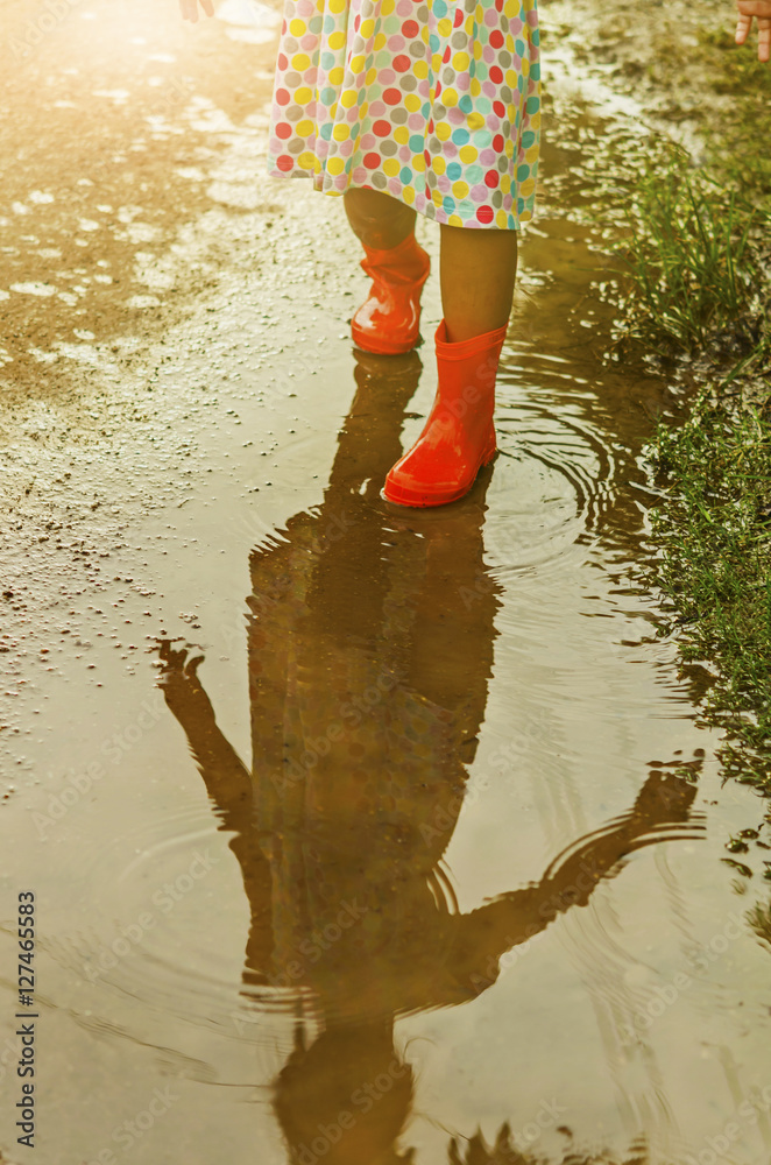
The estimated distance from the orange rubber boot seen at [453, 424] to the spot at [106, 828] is 53 cm.
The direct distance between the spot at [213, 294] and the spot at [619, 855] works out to 85 cm.
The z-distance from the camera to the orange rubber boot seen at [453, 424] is 154 cm.
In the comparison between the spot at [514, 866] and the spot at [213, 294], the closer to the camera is the spot at [514, 866].
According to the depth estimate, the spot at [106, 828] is 125 cm from the camera.
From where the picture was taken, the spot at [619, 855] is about 124 cm away.
